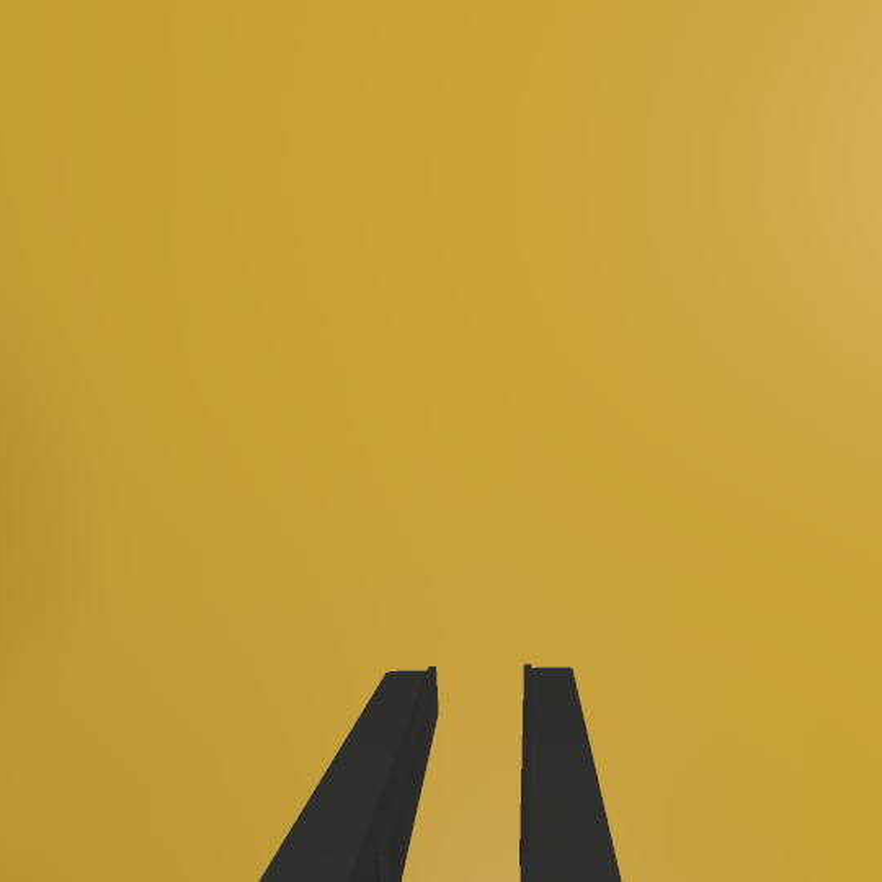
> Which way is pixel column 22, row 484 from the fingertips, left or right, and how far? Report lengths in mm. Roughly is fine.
left: 114 millimetres
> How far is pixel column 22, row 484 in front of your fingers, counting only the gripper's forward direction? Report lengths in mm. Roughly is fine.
63 millimetres
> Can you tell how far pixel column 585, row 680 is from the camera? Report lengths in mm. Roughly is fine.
231 millimetres
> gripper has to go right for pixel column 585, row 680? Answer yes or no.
yes
